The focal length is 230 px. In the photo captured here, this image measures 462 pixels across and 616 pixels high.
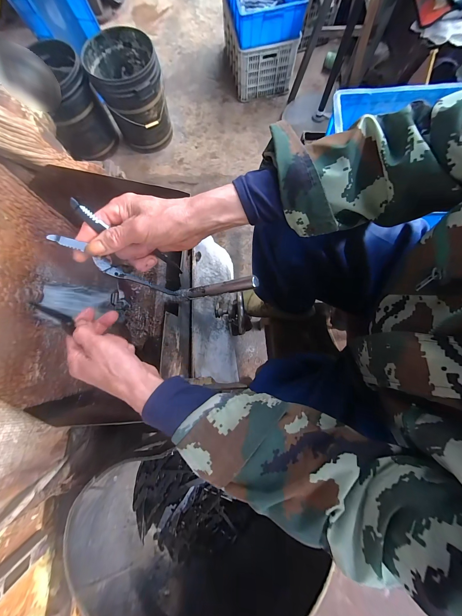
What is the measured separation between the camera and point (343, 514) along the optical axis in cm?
19.9

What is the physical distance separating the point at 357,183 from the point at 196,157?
5.074ft

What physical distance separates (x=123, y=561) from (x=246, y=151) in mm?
1856

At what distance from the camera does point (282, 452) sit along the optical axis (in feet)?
0.77

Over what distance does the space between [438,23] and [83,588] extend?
7.219 ft

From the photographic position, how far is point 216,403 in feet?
0.89

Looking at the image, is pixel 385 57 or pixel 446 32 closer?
pixel 446 32

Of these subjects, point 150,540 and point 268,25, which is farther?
point 268,25

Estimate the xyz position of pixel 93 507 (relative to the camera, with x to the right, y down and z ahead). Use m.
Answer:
(-0.255, 0.367, 0.439)

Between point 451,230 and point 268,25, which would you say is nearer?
point 451,230

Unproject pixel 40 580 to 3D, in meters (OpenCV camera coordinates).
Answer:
(-0.337, 0.481, 0.423)

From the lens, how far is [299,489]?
21.3 centimetres

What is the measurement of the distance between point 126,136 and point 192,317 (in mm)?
1536

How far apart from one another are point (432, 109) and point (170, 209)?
0.885ft

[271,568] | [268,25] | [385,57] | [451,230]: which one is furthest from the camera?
[385,57]

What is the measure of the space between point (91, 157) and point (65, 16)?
90.8 centimetres

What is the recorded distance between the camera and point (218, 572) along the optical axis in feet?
1.47

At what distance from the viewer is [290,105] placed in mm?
1510

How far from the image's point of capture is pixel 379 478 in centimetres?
20.2

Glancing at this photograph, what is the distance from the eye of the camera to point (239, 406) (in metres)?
0.27

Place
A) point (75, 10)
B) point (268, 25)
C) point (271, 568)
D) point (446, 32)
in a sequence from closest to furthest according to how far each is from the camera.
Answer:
1. point (271, 568)
2. point (446, 32)
3. point (268, 25)
4. point (75, 10)

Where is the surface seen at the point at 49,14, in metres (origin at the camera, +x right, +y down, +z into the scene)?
(-1.133, -1.830, 1.363)

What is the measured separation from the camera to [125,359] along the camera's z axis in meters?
0.27
